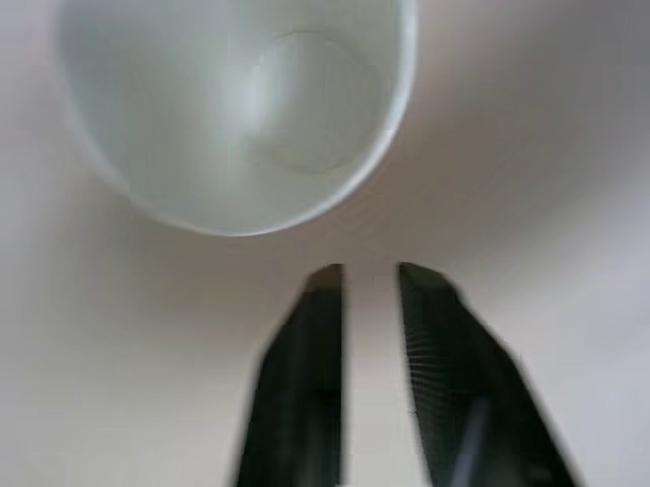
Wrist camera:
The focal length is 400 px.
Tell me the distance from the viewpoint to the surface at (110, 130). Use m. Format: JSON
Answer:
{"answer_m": 0.085}
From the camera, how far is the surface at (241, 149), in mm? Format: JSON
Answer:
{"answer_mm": 131}
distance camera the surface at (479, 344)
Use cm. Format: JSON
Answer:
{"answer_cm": 6.9}
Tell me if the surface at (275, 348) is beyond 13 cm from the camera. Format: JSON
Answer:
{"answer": false}
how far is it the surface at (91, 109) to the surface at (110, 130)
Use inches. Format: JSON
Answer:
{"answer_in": 0.2}
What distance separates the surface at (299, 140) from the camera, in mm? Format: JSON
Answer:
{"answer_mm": 141}
